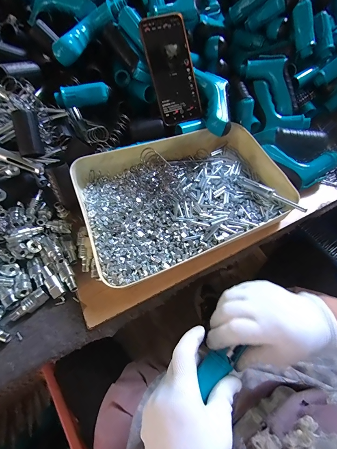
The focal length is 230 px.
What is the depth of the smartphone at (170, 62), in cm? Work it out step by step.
Opposite edges: (159, 15), (183, 122)
Physical span across the line of sight ≈ 18.9 cm
Span in pixels = √((183 - 159)² + (122 - 15)²) = 110 px
Depth = focal length · physical span / span in pixels = 230 · 18.9 / 110 = 39.5 cm
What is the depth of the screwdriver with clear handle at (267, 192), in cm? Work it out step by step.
Opposite edges: (236, 179), (306, 210)
Physical span across the line of sight ≈ 12.6 cm
Span in pixels = √((306 - 236)² + (210 - 179)²) = 77 px
Depth = focal length · physical span / span in pixels = 230 · 12.6 / 77 = 37.6 cm
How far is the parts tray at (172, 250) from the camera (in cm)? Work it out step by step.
Opposite edges: (88, 236), (292, 185)
Physical span across the line of sight ≈ 35.0 cm
Span in pixels = √((292 - 88)² + (236 - 185)²) = 210 px
Depth = focal length · physical span / span in pixels = 230 · 35.0 / 210 = 38.3 cm
